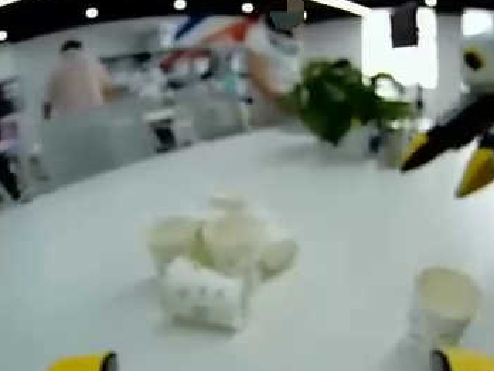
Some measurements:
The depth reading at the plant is 73.8 cm.
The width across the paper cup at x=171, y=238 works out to 7.6 cm.
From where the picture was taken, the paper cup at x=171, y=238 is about 36.2 cm away.
